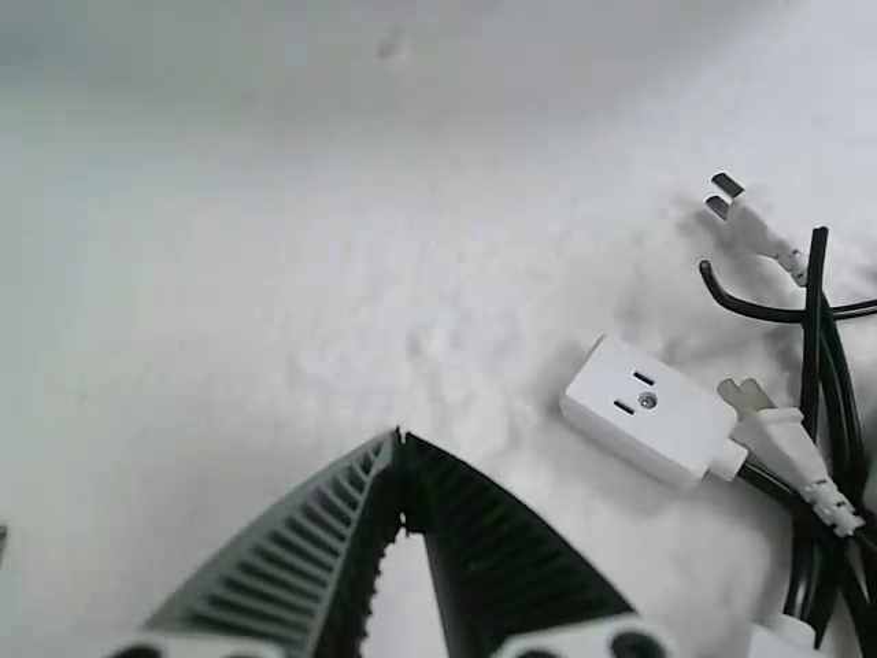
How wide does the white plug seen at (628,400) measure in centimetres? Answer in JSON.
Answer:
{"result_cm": 3.2}
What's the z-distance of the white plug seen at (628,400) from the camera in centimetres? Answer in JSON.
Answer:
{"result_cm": 19.9}
